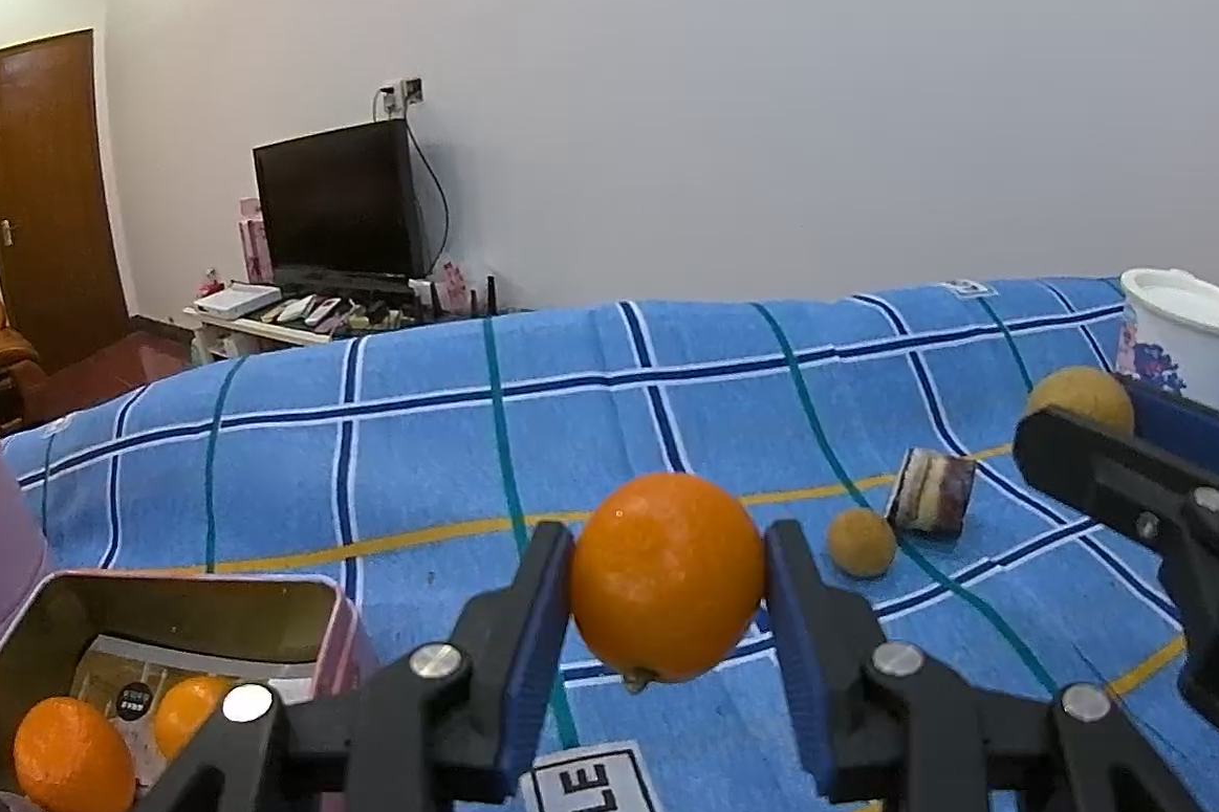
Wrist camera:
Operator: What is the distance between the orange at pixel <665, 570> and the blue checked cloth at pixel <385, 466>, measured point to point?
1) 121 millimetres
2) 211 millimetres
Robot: 2
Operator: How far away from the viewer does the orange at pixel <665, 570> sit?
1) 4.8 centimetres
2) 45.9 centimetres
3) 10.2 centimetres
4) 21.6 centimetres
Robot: 3
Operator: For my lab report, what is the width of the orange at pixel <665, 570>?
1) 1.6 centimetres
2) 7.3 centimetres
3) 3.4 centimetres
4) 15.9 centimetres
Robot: 3
